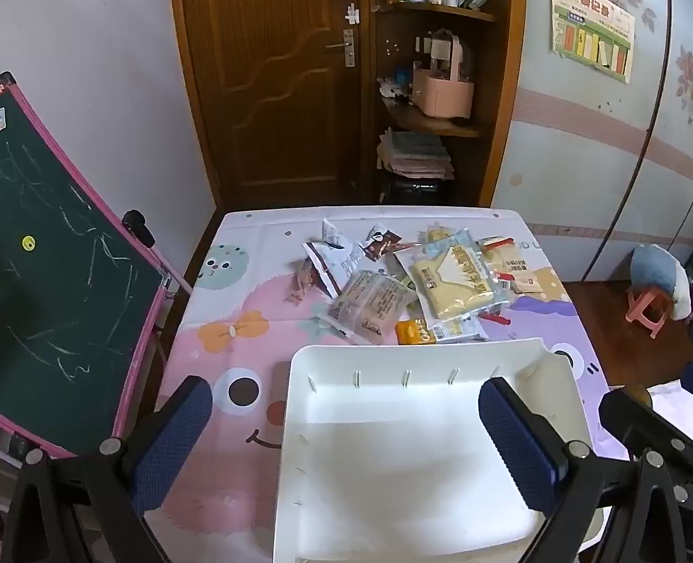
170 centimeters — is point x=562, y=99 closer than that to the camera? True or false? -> True.
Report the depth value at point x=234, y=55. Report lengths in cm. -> Maybe 115.7 centimeters.
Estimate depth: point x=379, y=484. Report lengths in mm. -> Depth: 296 millimeters.
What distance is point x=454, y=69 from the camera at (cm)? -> Around 84.5 centimeters.
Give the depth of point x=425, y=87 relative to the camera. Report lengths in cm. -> 93.3 centimeters, roughly.
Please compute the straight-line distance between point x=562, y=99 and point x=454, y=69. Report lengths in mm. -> It comes to 385 millimeters.
